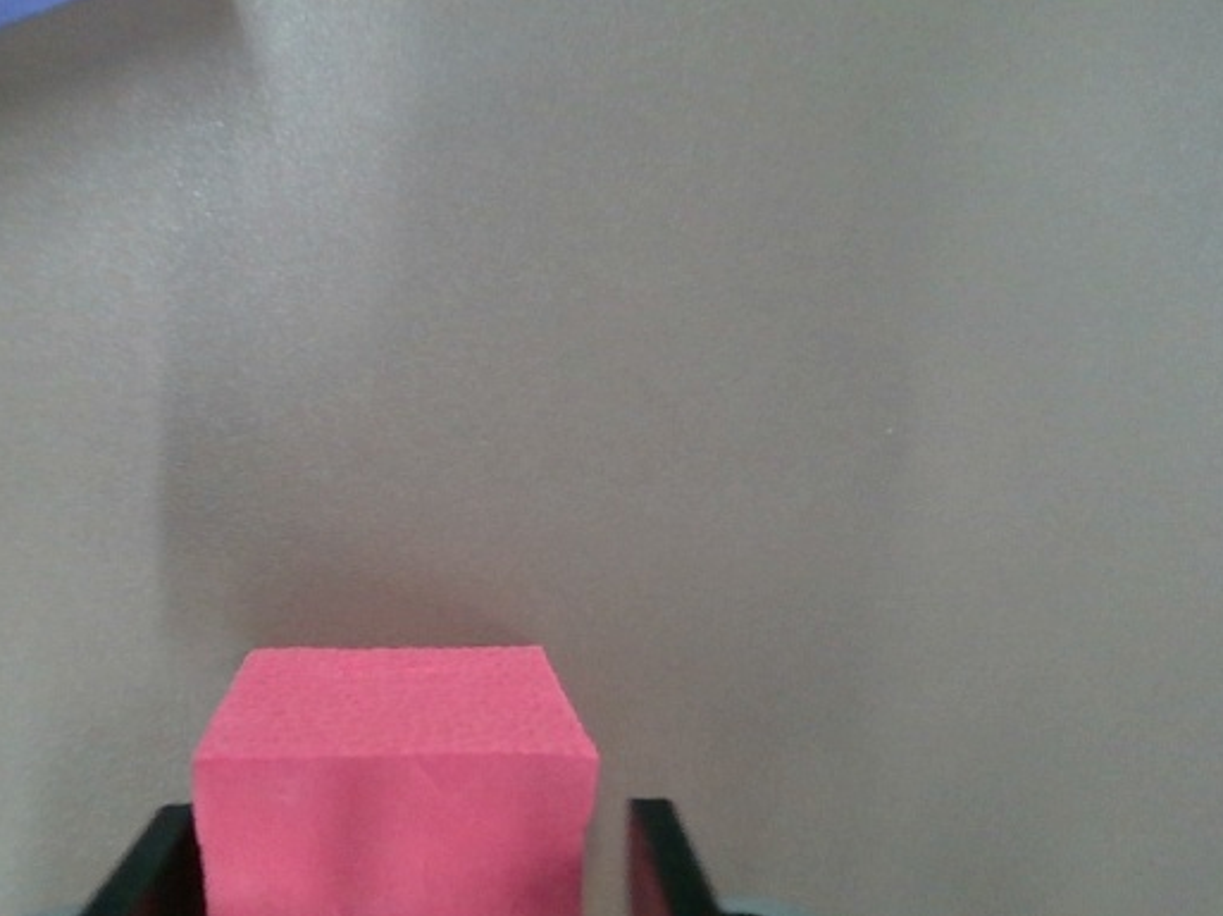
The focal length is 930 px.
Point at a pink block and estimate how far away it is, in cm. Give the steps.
Location: (394, 797)
Edges: (203, 857), (580, 857)
Apparent size = 580 - 203 = 377 px
Physical size ~ 5.4 cm
Distance from the camera = focal length * physical size / apparent size = 930 * 5.4 / 377 = 13.3 cm
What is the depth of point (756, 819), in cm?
20.1
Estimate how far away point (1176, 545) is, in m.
0.202
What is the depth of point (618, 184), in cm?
18.5
